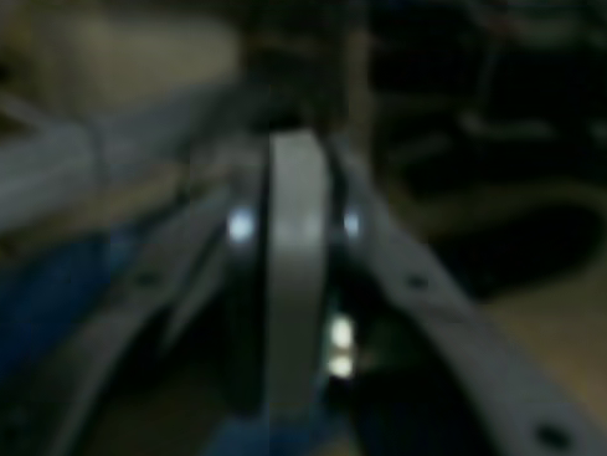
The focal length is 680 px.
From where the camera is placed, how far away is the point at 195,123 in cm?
75.2

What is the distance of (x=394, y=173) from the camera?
1011 mm

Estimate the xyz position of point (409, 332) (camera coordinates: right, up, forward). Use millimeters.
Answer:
(12, -12, 81)

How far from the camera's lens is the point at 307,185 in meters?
0.099

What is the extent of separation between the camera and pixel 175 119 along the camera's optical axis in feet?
2.381

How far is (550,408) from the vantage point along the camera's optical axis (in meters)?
0.067

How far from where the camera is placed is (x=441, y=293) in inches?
3.29

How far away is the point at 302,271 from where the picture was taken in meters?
0.094

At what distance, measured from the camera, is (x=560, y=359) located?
957 millimetres

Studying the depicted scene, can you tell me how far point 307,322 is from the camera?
0.096 meters

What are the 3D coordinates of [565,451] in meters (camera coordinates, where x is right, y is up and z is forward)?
(0.024, -0.020, 0.063)
